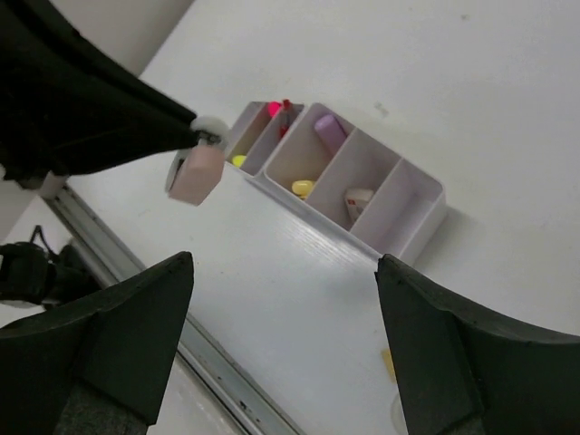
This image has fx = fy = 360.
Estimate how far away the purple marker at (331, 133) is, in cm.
36.0
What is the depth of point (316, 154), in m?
0.40
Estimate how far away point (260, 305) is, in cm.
46.4
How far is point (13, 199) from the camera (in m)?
0.74
